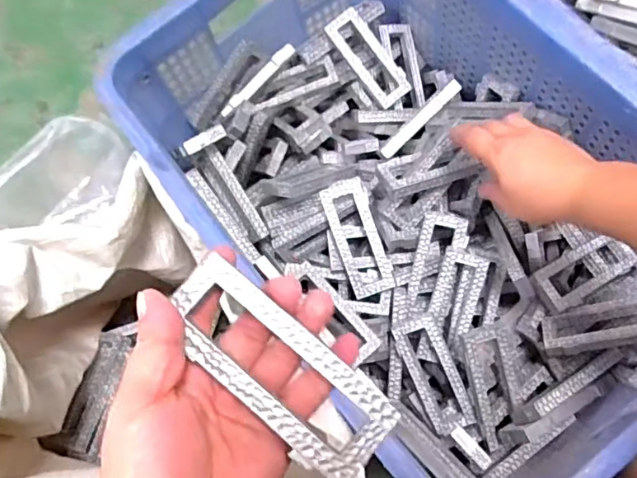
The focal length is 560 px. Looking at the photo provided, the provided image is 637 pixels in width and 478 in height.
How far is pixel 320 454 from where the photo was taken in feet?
0.796

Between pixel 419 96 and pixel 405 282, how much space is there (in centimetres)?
23.9

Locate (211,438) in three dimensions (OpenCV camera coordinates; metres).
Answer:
(-0.045, 0.085, 0.243)

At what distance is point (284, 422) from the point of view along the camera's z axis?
246mm

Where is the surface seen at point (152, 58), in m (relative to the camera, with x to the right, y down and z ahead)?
(-0.156, -0.171, 0.541)

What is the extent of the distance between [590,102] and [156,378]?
43.1 cm

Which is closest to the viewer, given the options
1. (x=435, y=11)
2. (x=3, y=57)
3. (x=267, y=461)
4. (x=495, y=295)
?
(x=267, y=461)

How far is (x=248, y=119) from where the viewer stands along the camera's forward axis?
0.602 meters

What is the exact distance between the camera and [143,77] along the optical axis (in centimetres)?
55.1

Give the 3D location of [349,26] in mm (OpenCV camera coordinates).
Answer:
(36, -240, 633)

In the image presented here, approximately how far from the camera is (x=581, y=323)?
495 millimetres

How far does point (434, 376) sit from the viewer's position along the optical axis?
0.549 meters

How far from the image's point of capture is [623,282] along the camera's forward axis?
51.0 cm

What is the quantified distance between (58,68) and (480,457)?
82.3 cm

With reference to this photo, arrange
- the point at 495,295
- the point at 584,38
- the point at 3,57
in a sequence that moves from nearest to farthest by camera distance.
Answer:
the point at 584,38
the point at 495,295
the point at 3,57

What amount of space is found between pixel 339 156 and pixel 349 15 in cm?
15.5

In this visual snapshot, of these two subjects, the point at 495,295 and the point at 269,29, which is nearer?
the point at 495,295

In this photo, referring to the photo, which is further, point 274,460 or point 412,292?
point 412,292

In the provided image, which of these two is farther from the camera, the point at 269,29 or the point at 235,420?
the point at 269,29

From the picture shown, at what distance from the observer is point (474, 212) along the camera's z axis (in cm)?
54.2

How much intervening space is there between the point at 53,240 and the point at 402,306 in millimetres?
314

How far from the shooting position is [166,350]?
0.235m

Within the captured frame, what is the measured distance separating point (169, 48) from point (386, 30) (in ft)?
0.812
